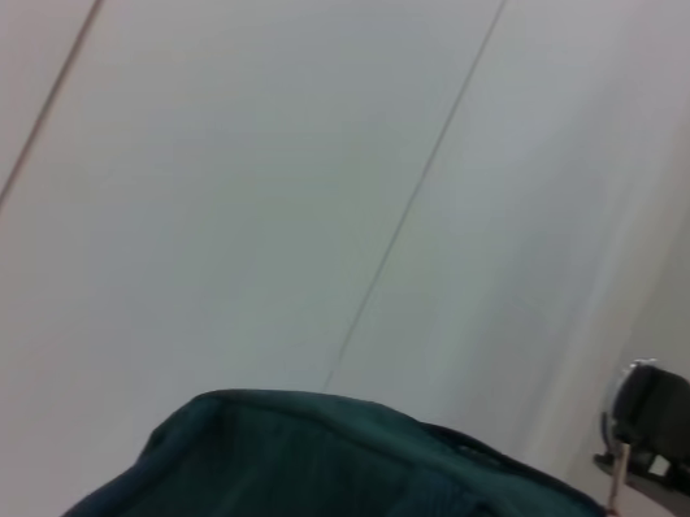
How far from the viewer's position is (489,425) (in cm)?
109.2

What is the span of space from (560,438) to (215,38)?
1168 millimetres

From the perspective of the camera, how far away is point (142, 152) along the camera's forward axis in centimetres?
45.0

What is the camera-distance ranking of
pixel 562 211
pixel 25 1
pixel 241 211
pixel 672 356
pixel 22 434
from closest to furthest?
1. pixel 25 1
2. pixel 22 434
3. pixel 241 211
4. pixel 562 211
5. pixel 672 356

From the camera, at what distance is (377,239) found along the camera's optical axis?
68.5cm

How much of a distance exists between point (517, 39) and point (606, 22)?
8.40 inches

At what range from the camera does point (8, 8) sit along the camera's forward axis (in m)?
0.360

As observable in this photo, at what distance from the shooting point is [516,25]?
2.463 feet

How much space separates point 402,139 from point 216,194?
210mm

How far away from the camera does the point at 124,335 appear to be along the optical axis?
1.589ft

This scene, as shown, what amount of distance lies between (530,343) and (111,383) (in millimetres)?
745

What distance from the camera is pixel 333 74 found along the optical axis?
1.844 ft

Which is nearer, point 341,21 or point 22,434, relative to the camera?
point 22,434

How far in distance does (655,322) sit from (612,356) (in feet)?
0.447

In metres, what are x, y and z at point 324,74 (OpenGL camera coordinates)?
(-0.015, 0.128, -0.554)

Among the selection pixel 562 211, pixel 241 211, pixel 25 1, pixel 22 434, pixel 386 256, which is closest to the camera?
pixel 25 1

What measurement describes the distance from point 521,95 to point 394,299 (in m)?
0.252

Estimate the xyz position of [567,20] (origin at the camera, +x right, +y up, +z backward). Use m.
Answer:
(0.229, 0.246, -0.833)

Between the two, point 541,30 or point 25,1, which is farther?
point 541,30

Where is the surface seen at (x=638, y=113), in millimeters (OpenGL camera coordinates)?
(414, 205, -1141)

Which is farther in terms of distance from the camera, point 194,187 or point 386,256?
point 386,256

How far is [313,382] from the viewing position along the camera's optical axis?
26.89 inches

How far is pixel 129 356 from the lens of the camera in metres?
0.494
